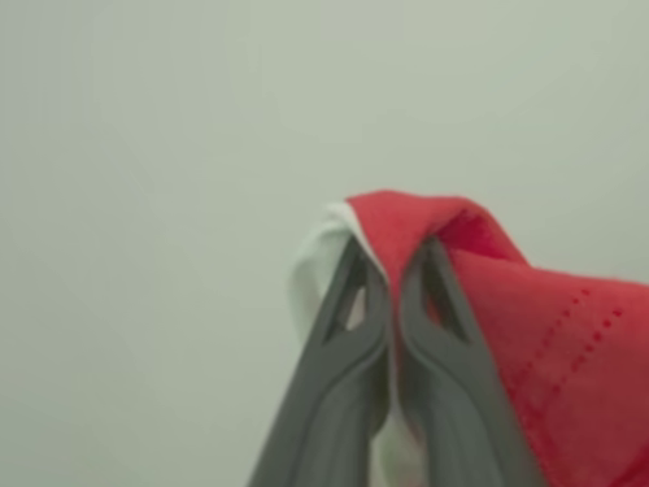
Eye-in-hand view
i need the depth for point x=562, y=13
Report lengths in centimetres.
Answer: 72.6 cm
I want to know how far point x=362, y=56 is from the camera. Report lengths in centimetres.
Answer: 67.0 cm
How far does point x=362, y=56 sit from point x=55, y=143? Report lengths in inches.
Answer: 12.3 in
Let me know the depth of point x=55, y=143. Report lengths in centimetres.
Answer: 60.6 cm
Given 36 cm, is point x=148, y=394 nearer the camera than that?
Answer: nope
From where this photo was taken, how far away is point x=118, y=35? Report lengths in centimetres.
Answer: 60.5 cm
